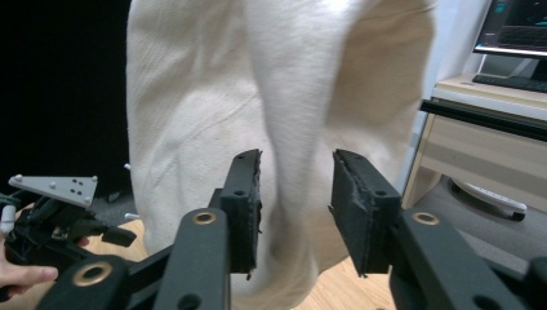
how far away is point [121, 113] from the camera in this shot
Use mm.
roughly 1163mm

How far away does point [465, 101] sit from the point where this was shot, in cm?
roughly 114.5cm

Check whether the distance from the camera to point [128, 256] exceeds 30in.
no

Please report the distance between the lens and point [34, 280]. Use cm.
roughly 28.2cm

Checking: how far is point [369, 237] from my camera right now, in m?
roughly 0.076m

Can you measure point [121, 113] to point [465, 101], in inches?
roughly 55.9in

